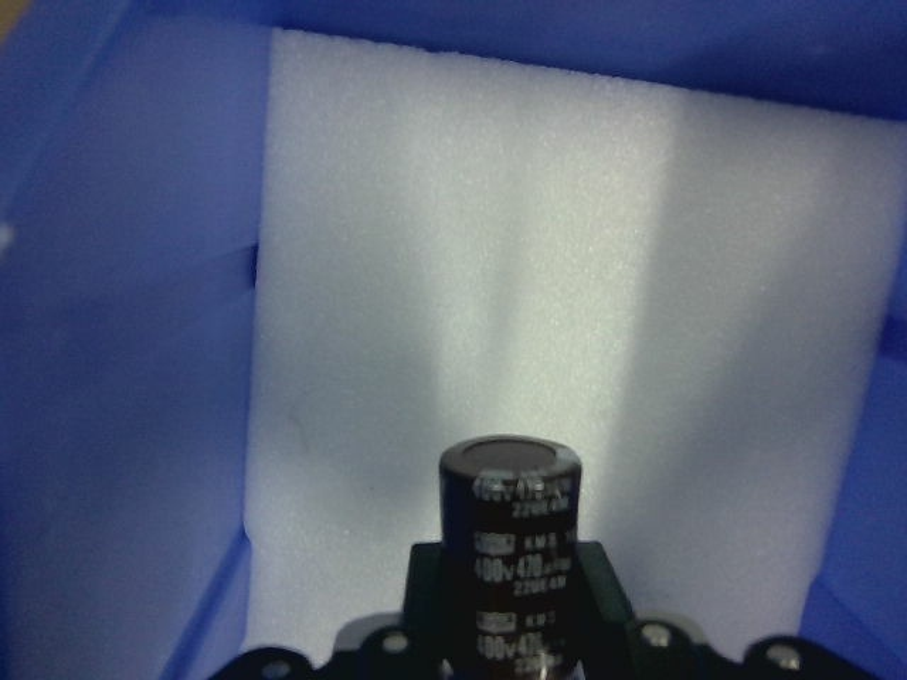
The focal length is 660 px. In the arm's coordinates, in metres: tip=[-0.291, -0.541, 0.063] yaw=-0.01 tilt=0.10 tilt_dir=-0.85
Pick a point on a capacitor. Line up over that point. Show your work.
Capacitor: at (508, 488)
Where the gripper would land: (506, 581)
Offset right in the image ≈ -0.003 m
Offset up in the image ≈ 0.034 m
Image right, in the arm's axes = (cos(yaw), sin(yaw)) = (cos(-0.01), sin(-0.01)) = (1.000, -0.010)
Image up, in the arm's axes = (-sin(yaw), cos(yaw)) = (0.010, 1.000)
Move = offset right × image right + offset up × image up = -0.003 × (1.000, -0.010) + 0.034 × (0.010, 1.000) = (-0.003, 0.034) m
Target = tip + move = (-0.291, -0.541) + (-0.003, 0.034) = (-0.294, -0.507) m
Length of the move = √((-0.003)² + 0.034²) = 0.034 m
Lined up to begin with (within 0.02 m)? 0.034 ≥ 0.02, so no
